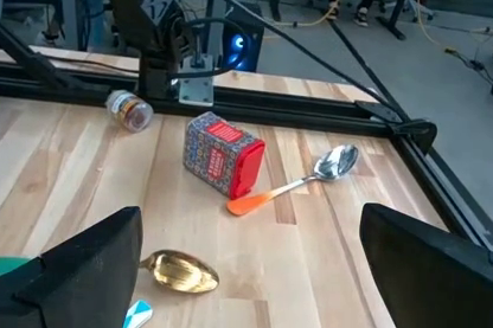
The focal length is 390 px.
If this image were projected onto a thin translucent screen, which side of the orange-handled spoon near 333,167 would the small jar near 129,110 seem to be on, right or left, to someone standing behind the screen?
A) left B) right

B

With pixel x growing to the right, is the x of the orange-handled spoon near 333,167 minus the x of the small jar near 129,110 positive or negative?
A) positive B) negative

A

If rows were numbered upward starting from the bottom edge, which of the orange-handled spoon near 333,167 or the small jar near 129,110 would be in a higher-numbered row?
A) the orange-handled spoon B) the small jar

B

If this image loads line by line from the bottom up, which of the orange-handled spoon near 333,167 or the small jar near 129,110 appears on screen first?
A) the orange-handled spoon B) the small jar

A

